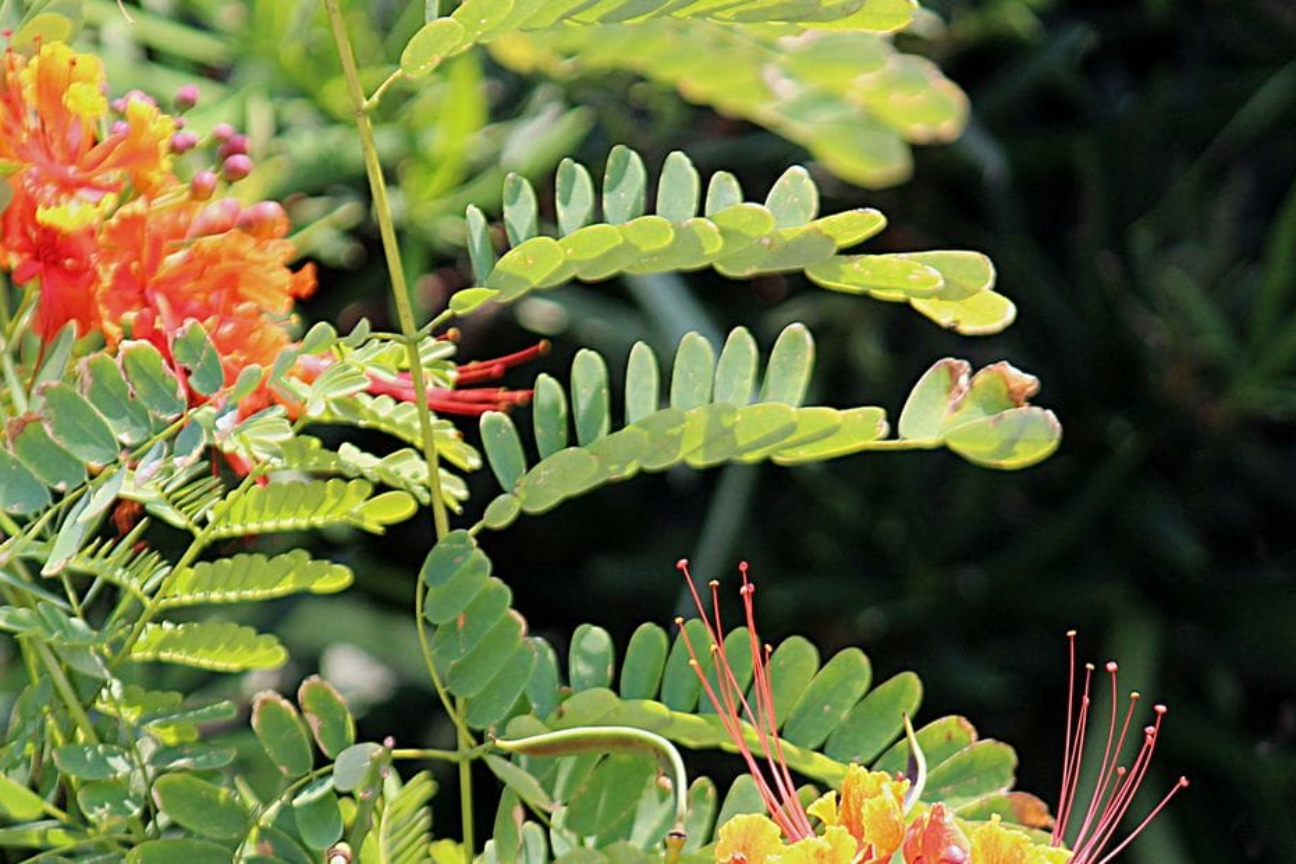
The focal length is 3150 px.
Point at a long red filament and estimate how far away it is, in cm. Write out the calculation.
Location: (746, 706)
Edges: (684, 558), (794, 839)
Span in pixels = √((794 - 684)² + (839 - 558)²) = 302 px
Real span ≈ 5.4 cm
Depth = focal length × real span / span in pixels = 3150 × 5.4 / 302 = 56.3 cm
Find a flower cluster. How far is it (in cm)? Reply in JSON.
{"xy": [60, 163], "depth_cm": 58.5}
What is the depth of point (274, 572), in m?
0.575
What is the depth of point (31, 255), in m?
0.587
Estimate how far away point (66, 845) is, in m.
0.561
